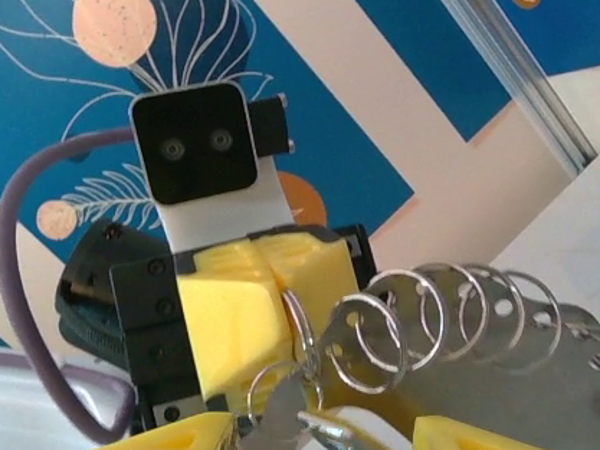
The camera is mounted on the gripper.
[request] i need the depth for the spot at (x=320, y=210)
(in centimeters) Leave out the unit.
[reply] 79.2
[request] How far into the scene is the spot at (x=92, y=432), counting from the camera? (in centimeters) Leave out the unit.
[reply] 28.9
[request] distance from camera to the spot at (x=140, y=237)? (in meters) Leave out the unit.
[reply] 0.295
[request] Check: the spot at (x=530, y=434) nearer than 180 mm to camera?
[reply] Yes
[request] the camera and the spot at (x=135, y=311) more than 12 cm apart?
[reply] Yes
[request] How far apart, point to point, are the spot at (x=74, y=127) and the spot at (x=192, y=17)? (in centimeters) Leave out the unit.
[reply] 20.3
